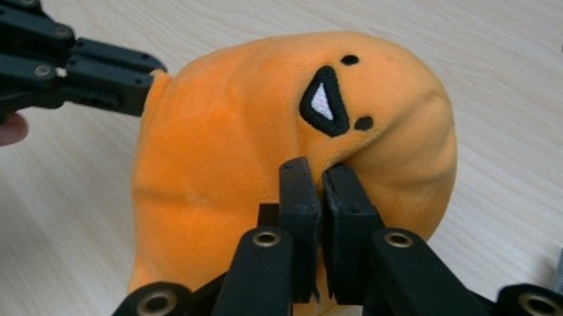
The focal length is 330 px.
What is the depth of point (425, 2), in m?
0.333
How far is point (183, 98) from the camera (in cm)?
11.1
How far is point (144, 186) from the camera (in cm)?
10.8
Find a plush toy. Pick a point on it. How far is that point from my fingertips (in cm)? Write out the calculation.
Where the fingertips would meet: pixel (311, 183), depth: about 11.2 cm
Plush toy: pixel (327, 97), depth: about 9.3 cm
Forward = object depth - fingertip depth = 9.3 - 11.2 = -1.9 cm
Right of the fingertips: about 0.3 cm
Down from the fingertips: about -2.5 cm
Total distance = sqrt(forward^2 + right^2 + down^2) = sqrt((-1.9)^2 + 0.3^2 + (-2.5)^2) = 3.2 cm
